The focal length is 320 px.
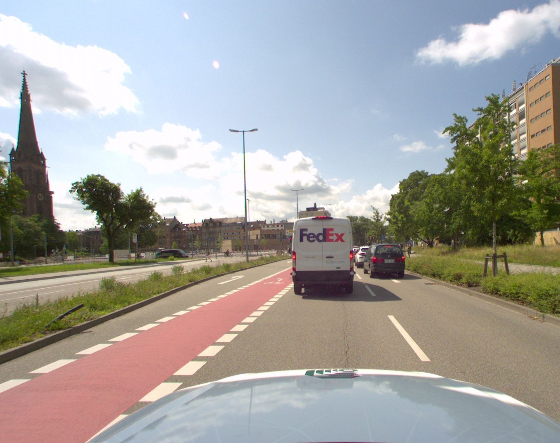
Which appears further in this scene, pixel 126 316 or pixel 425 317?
pixel 126 316

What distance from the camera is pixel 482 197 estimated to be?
9640 millimetres

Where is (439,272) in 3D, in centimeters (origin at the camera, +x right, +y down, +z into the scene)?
(697, 216, 1302)

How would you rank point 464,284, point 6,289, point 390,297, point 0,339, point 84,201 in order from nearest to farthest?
point 0,339 < point 390,297 < point 464,284 < point 6,289 < point 84,201

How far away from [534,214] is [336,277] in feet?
77.9

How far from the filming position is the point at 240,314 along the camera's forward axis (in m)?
7.62

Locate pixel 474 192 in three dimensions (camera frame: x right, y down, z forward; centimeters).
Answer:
(650, -96, 1000)

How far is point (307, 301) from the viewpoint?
9189 millimetres

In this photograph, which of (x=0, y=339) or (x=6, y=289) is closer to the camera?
(x=0, y=339)

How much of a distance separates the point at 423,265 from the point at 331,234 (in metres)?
7.97

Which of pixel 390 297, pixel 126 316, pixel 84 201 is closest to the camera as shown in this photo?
pixel 126 316

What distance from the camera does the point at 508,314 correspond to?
6257mm

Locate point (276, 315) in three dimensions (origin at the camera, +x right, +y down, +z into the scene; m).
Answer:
(-0.04, 2.15, 7.33)

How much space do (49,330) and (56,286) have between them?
15.9 meters

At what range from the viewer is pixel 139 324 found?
704 cm

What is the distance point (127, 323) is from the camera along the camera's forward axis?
7.05m

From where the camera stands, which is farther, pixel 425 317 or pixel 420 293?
pixel 420 293

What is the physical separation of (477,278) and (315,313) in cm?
666

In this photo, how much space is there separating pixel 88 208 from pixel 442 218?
136 feet

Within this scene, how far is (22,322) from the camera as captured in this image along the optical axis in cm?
639

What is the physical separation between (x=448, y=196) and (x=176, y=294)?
3180 centimetres

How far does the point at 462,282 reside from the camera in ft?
35.9

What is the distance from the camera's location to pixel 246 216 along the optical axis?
1194 inches
